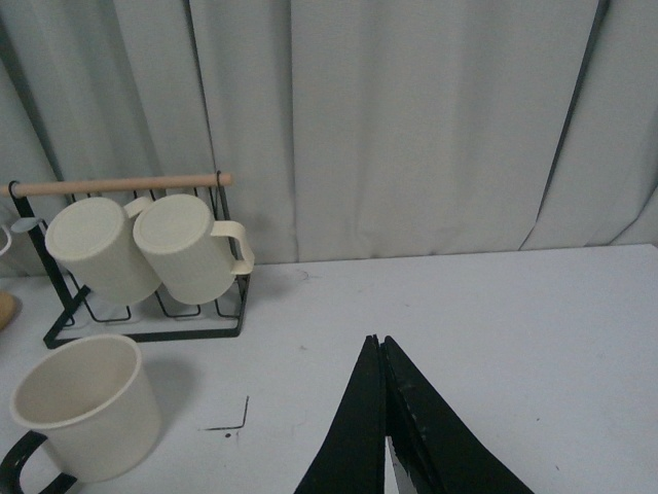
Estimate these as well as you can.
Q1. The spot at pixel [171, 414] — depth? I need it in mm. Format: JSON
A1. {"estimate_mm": 391}

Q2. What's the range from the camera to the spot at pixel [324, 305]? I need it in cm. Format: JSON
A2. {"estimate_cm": 52.2}

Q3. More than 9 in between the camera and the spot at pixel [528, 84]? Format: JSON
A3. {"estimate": true}

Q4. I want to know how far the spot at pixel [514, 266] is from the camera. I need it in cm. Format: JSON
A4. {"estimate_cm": 58.2}

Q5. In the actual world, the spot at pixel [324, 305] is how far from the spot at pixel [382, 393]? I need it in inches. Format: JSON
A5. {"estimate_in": 17.6}

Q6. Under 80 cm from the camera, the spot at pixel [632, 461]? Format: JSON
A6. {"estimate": true}

